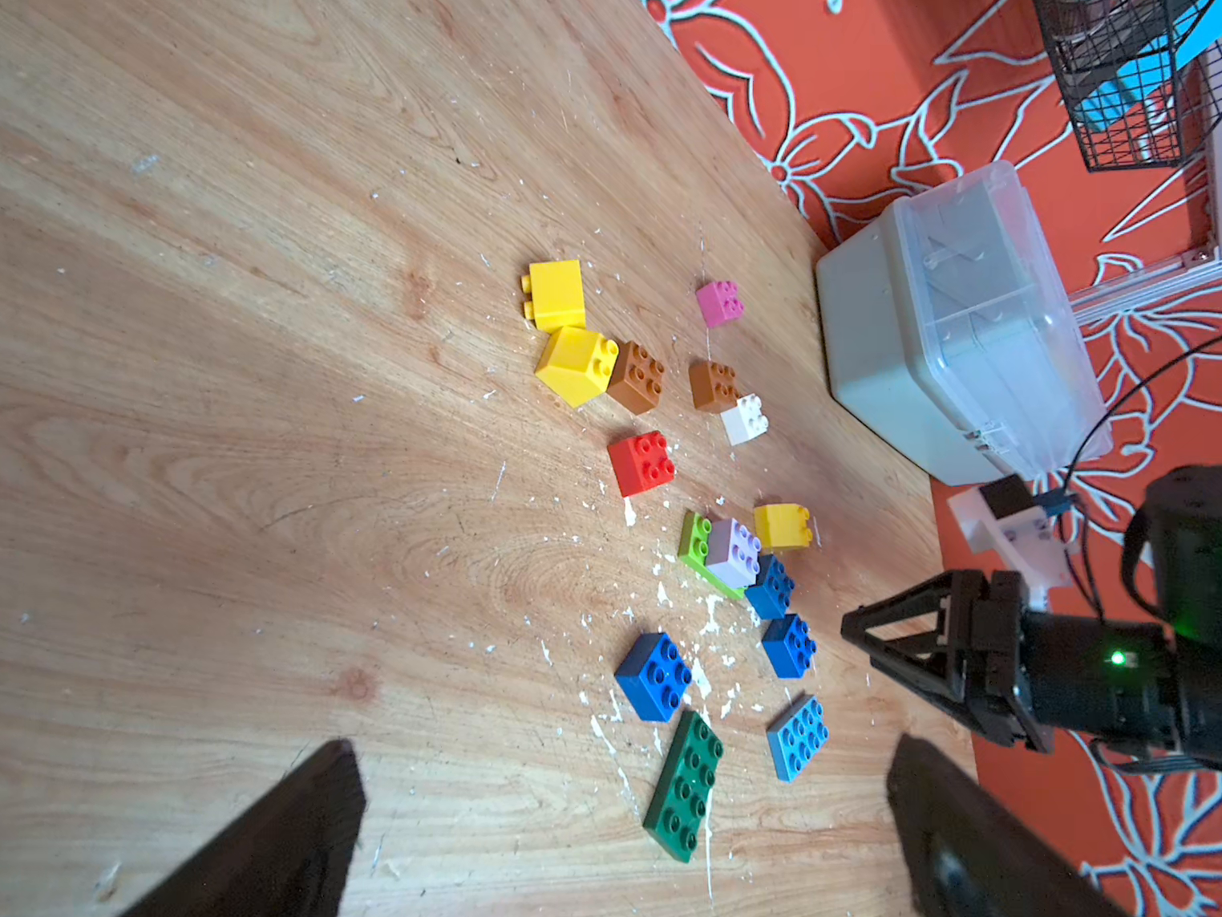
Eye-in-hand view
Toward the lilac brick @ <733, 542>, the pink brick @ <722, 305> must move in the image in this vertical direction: down.
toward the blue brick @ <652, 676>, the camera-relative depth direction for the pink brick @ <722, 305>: closer
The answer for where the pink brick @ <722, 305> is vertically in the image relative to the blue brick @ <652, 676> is up.
